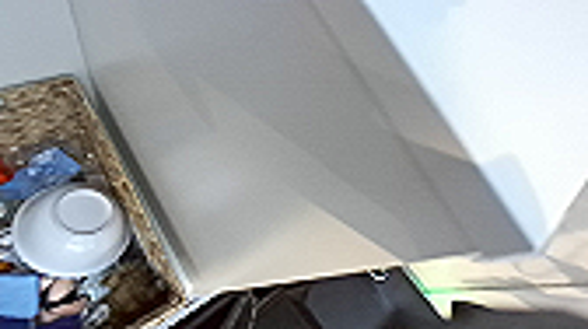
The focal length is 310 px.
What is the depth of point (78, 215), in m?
0.564
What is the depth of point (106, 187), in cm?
62.8
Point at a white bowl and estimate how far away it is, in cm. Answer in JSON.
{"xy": [71, 229], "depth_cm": 55.6}
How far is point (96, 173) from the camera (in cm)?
64.4
